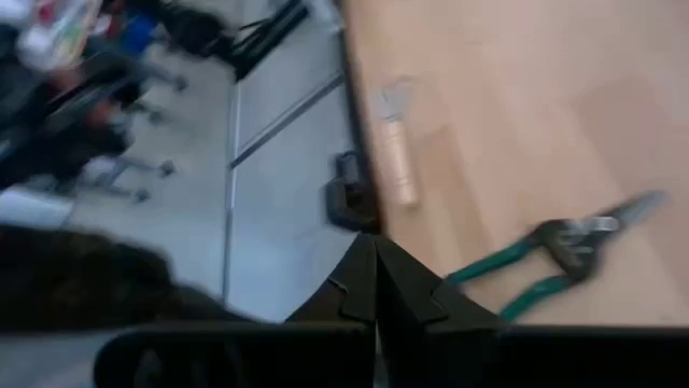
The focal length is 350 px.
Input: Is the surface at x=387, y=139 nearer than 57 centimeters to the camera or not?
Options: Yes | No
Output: Yes
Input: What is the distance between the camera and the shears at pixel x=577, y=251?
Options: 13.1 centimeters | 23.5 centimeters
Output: 23.5 centimeters
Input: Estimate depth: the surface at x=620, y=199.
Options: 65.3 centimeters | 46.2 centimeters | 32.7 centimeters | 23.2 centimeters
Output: 23.2 centimeters
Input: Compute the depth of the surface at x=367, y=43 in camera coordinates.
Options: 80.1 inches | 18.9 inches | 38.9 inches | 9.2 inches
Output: 18.9 inches
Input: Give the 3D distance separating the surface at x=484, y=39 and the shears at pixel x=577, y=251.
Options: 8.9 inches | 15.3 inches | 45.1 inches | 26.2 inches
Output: 8.9 inches
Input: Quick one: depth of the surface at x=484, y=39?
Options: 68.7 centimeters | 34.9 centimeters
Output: 34.9 centimeters
